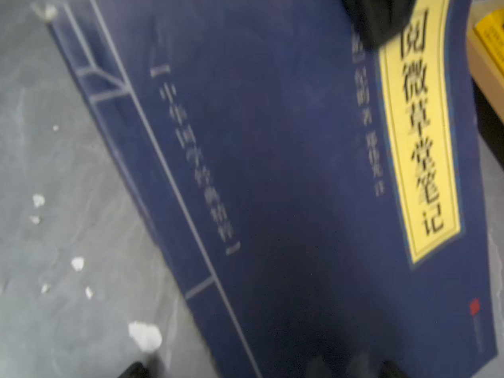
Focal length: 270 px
Operator: If a vertical line swept across the image from right to left, which would it hit last: the navy book @ (294,147) or the yellow book @ (496,39)?
Robot: The navy book.
Operator: A pointer held at the navy book @ (294,147) should indicate the yellow book @ (496,39). Which way in the image does it aim horizontally, right or left?
Robot: Right.
